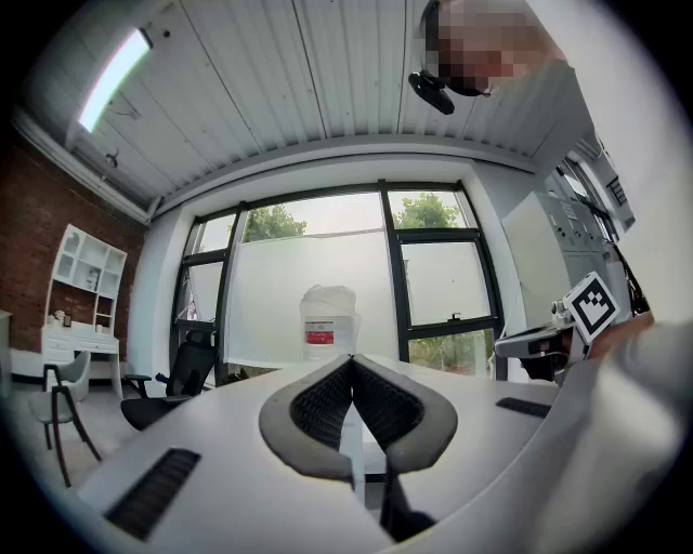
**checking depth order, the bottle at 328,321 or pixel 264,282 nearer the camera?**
The bottle at 328,321

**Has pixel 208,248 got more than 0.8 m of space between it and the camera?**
Yes

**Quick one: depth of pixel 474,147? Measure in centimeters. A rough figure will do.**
Approx. 121 cm

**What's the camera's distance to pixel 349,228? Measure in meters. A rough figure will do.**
Approx. 1.55 m

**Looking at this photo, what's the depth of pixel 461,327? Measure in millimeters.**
Approx. 1144 mm

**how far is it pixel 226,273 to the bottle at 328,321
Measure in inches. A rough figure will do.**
Approx. 56 in

